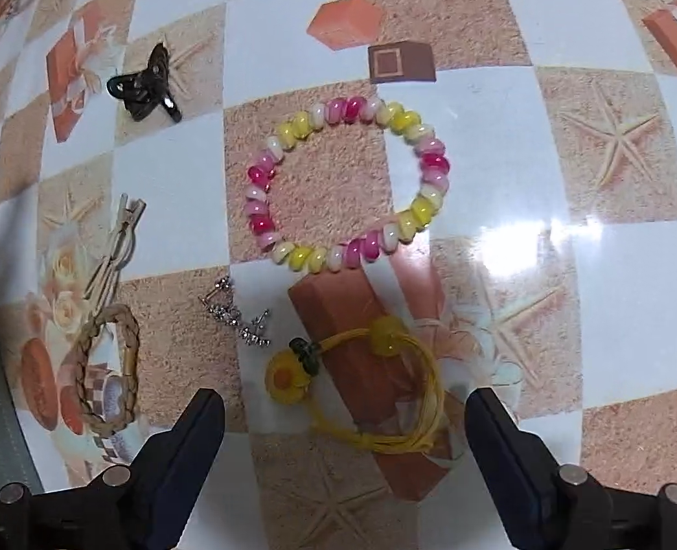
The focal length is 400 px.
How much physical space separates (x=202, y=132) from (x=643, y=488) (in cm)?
23.8

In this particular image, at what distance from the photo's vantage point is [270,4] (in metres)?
0.15

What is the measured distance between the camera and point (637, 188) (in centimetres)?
11.8

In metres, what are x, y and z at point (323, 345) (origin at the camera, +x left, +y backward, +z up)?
(0.005, -0.140, -0.025)

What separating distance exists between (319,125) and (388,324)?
0.08 meters

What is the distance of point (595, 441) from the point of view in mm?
117

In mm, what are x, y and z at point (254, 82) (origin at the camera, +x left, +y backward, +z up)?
(35, -151, 81)

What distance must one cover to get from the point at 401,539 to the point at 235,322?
0.11 m

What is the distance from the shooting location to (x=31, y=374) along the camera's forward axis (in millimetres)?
174

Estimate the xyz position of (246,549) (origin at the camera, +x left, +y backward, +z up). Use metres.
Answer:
(0.041, -0.142, -0.120)

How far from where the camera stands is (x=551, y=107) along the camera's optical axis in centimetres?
12.6

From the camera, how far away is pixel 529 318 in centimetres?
12.5

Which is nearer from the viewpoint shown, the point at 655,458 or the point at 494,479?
the point at 494,479

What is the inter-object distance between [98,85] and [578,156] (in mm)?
233

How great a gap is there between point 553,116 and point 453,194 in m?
0.05

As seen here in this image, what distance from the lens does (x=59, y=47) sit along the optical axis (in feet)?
0.61

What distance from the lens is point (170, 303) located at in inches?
6.05

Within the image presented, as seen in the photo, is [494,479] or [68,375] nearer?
[494,479]

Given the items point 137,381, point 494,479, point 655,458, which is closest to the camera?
point 494,479

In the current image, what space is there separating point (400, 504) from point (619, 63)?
7.90 inches

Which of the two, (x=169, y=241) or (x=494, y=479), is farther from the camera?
(x=169, y=241)

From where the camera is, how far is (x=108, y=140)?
0.547 feet

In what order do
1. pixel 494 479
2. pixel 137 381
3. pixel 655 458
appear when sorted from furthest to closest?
pixel 137 381, pixel 655 458, pixel 494 479
